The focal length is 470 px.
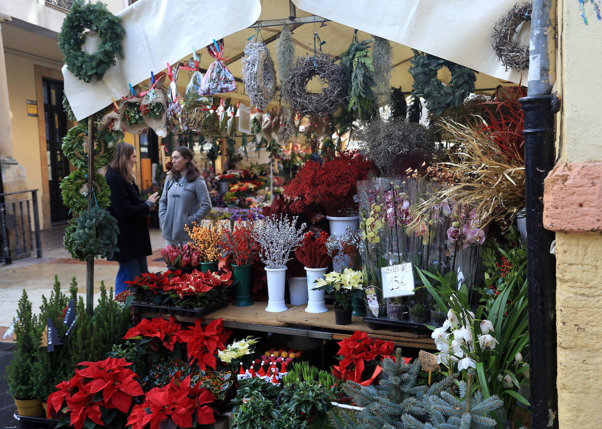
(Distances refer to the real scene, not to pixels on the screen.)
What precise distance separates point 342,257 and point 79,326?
5.50 feet

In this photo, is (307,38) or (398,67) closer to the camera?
(307,38)

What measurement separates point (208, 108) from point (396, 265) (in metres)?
2.29

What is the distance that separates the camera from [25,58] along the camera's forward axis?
10133 millimetres

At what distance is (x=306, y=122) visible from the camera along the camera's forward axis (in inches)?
158

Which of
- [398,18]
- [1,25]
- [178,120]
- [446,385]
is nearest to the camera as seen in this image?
[446,385]

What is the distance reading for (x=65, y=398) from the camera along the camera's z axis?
8.41 feet

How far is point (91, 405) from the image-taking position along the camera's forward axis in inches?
98.8

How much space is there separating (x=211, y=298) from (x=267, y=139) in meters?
1.64

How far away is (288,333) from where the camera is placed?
2.75m

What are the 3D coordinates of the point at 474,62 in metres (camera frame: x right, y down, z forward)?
(0.82, -0.72, 2.26)

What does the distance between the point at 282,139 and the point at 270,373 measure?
1.88 meters

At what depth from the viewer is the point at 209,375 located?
2730 mm

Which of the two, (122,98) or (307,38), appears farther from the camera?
(307,38)

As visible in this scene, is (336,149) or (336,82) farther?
(336,149)

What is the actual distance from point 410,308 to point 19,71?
10588 millimetres

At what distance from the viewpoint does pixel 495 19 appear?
217 cm

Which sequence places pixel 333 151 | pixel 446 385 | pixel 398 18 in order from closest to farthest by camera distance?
1. pixel 446 385
2. pixel 398 18
3. pixel 333 151

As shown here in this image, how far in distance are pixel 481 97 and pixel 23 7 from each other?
26.8 feet

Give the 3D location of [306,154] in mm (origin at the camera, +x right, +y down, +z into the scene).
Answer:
(115, -1169, 9242)

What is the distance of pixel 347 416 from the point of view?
191 centimetres

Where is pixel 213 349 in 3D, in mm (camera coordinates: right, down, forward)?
(-521, 798, 2816)

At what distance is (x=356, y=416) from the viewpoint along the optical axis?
200 cm
